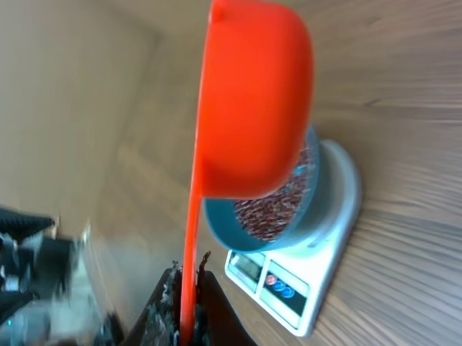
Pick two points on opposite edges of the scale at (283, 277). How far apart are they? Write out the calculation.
Actual span ≈ 18.9 cm
Opposite edges: (260, 304), (360, 183)
Span in the image = √((360 - 260)² + (304 - 183)²) = 157 px
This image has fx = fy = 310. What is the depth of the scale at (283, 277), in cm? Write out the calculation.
Depth = focal length · actual span / span in the image = 310 · 18.9 / 157 = 37.3 cm
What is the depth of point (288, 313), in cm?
35.2
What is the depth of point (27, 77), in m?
0.848
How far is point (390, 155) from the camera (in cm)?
32.5
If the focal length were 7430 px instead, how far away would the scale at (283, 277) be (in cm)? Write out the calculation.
Depth = focal length · actual span / span in the image = 7430 · 18.9 / 157 = 894.4 cm
